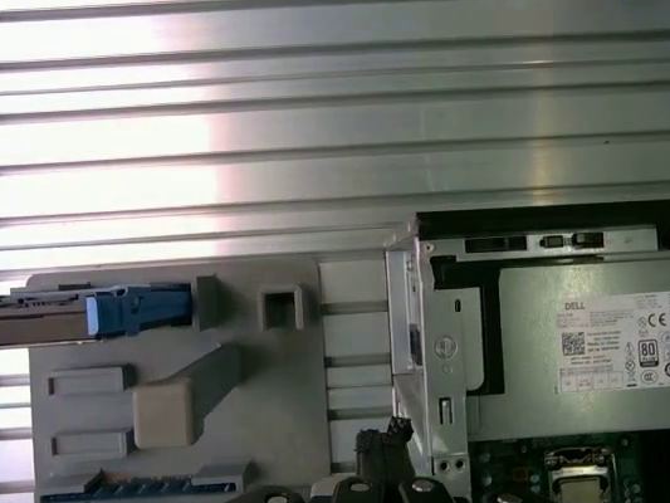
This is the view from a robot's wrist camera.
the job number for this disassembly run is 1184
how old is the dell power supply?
can't tell from the photo
Distance from the point located at 69,315 to the spot at pixel 445,54 in millimeters? A rough figure will do. Answer in JSON.
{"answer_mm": 316}
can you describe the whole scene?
a ridged silver metal work surface fills the top of the view, with bright glare on the left. a grey fixture with raised holders is at the lower left, and one holder has a part with a blue end. at the lower right is an open computer case with a labelled dell power supply and part of a green circuit board.
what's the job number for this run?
it's 1184
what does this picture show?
an open dell computer sits on a ridged metal surface next to a grey fixture holding a part with a blue end, with the tip of a dark gripper at the bottom.
